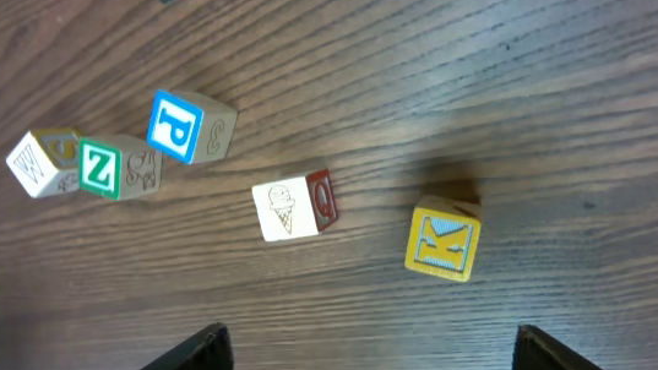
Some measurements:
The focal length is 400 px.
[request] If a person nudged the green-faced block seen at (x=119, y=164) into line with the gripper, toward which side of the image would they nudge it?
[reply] right
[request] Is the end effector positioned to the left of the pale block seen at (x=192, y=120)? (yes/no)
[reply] No
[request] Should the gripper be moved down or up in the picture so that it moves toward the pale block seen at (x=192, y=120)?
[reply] up
